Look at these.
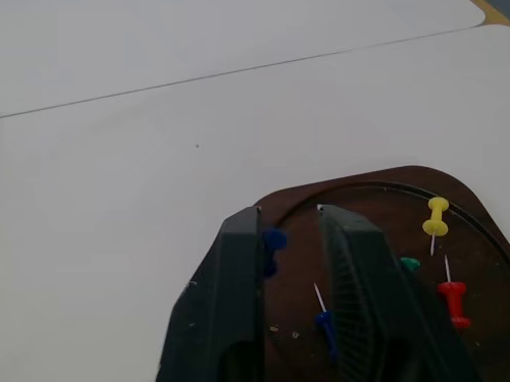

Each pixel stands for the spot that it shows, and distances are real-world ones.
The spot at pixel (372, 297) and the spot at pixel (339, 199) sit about 107 millimetres from each other.
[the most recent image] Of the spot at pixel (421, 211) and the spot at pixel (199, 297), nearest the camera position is the spot at pixel (199, 297).
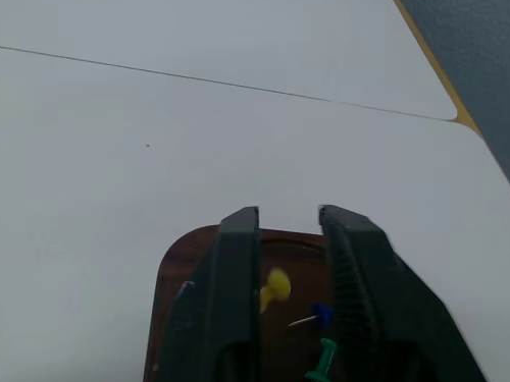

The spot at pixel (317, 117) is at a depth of 238 millimetres.
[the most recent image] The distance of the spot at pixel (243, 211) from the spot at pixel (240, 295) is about 31 millimetres.
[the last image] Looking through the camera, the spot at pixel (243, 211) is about 93 millimetres away.
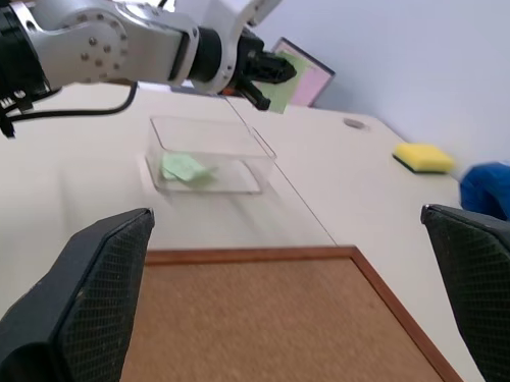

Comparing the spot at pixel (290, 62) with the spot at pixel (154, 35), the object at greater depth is the spot at pixel (290, 62).
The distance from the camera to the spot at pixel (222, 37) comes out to 331 millimetres.
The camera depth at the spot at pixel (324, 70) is 953 millimetres.
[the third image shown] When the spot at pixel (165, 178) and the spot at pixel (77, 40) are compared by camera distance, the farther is the spot at pixel (165, 178).
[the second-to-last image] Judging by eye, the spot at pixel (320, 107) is 246 millimetres from the camera.
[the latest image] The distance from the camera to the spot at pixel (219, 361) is 282 millimetres.
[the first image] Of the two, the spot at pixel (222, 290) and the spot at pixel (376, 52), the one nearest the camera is the spot at pixel (222, 290).
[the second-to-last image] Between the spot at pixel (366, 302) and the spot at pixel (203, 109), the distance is 171 millimetres.
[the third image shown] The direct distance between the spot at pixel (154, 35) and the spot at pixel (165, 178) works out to 203 millimetres.
